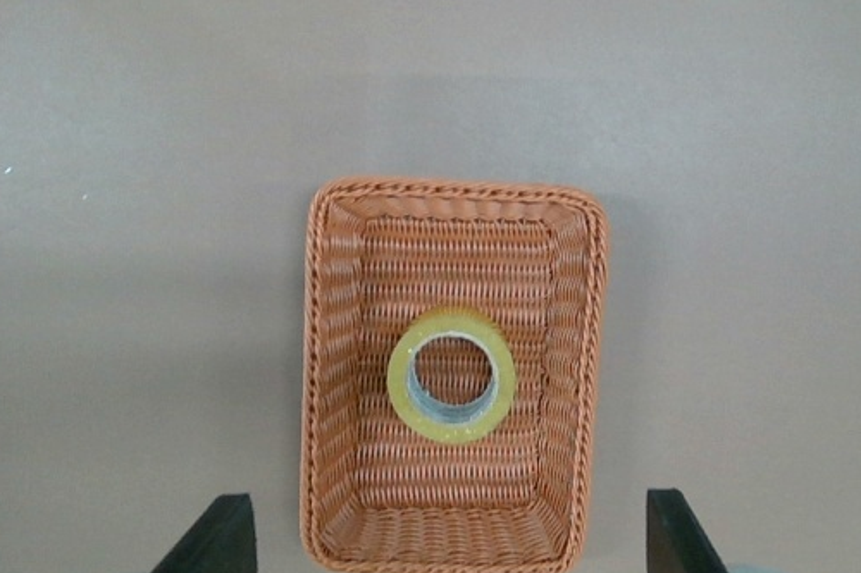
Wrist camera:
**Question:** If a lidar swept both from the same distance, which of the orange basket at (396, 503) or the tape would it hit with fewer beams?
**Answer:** the tape

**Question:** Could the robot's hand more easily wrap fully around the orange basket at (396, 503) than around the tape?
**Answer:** no

